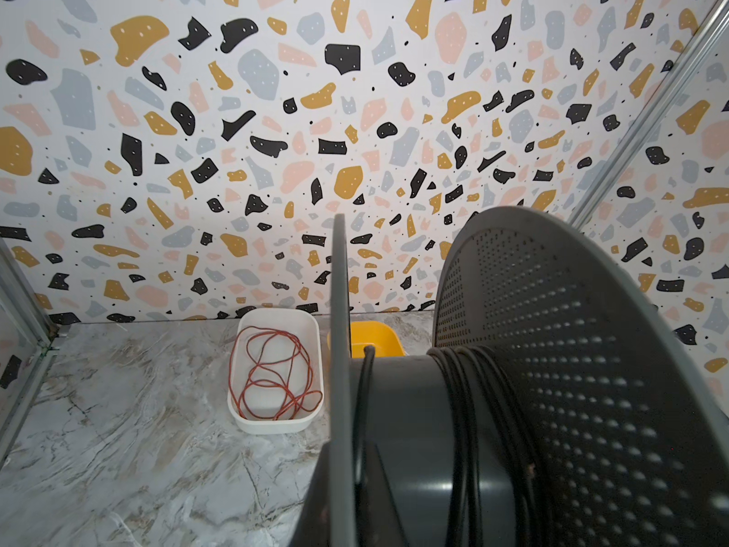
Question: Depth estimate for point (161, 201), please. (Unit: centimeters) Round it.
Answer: 52 cm

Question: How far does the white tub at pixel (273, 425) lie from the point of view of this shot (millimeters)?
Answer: 484 mm

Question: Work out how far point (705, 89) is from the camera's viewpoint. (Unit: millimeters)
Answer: 633 mm

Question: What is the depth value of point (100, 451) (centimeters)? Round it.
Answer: 45 cm

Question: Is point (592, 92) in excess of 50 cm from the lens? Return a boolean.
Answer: True

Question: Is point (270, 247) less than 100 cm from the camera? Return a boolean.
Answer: True

